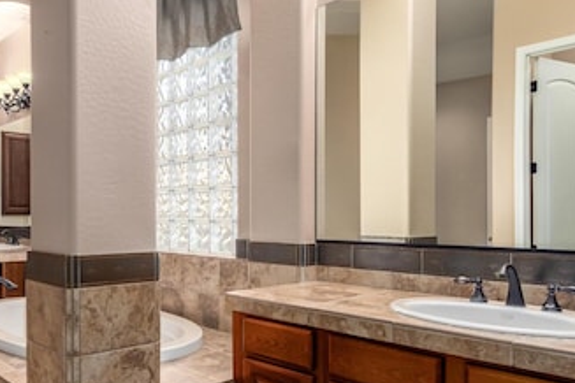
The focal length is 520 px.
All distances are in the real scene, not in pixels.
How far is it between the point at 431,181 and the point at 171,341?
4.06 ft

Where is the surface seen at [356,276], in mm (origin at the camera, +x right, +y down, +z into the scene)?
(261, 350, 2175)

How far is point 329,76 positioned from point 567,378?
4.78ft

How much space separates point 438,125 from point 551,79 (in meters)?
0.35

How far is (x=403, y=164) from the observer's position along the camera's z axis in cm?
214

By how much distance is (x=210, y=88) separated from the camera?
2906 millimetres

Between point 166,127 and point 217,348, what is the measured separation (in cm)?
151

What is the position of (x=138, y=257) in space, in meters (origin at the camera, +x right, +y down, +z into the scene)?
(-0.44, 0.19, 1.46)

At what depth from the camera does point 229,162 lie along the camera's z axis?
9.23 ft

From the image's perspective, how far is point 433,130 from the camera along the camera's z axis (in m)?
2.05

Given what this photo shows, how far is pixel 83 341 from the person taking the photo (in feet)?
4.30

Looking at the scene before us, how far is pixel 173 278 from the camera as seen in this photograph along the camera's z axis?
277cm

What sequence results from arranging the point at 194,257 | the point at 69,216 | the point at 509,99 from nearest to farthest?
the point at 69,216 < the point at 509,99 < the point at 194,257

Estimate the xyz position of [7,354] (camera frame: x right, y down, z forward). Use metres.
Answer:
(-1.11, 0.65, 1.87)

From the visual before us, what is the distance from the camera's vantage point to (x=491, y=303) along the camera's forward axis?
179cm

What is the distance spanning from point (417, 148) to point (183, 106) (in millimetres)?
1507

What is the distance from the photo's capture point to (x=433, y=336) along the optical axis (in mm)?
1364

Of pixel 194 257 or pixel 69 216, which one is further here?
pixel 194 257

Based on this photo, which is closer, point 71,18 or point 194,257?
point 71,18

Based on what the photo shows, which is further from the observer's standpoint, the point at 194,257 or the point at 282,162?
the point at 194,257

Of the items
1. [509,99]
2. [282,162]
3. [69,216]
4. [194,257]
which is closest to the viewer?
[69,216]

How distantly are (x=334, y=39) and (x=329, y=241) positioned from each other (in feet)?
2.77

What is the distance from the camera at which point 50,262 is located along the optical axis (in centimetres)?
137
